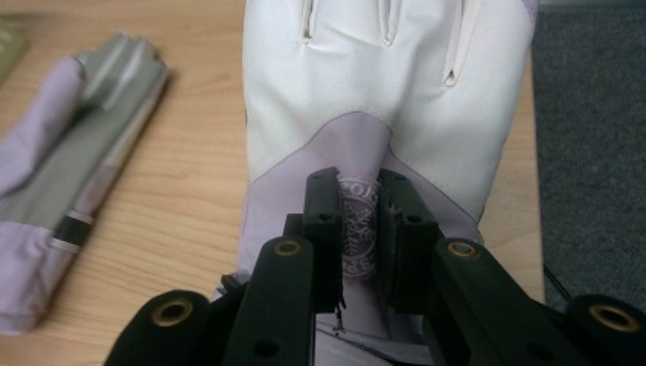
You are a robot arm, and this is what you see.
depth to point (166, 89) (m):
0.286
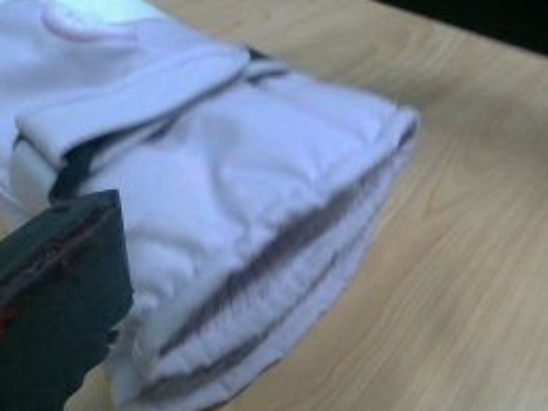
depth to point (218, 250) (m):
0.127
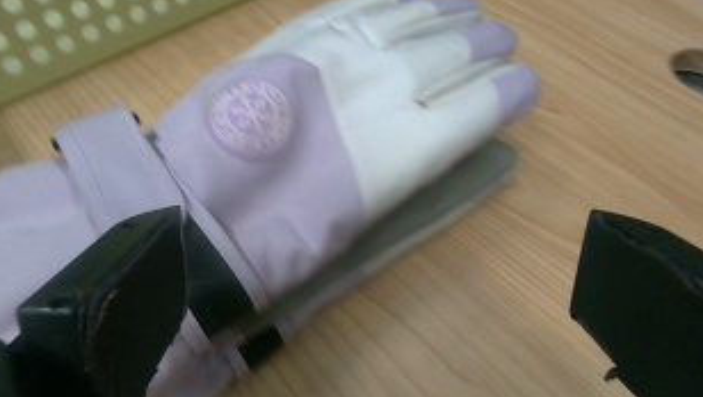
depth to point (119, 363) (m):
0.069
